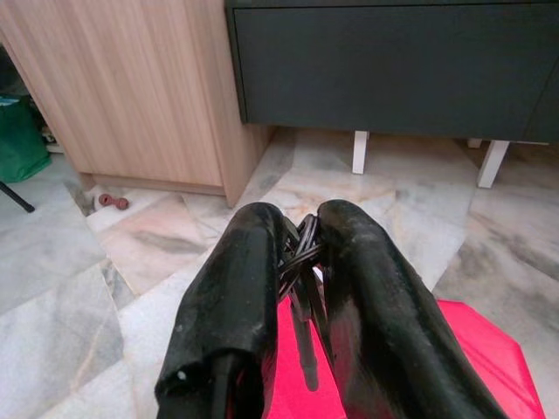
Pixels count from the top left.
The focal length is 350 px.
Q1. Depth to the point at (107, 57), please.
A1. approximately 87 centimetres

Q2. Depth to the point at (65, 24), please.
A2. approximately 85 centimetres

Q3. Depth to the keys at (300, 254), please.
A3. approximately 9 centimetres

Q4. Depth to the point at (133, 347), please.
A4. approximately 78 centimetres

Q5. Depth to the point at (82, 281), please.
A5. approximately 93 centimetres

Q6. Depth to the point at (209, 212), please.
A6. approximately 109 centimetres

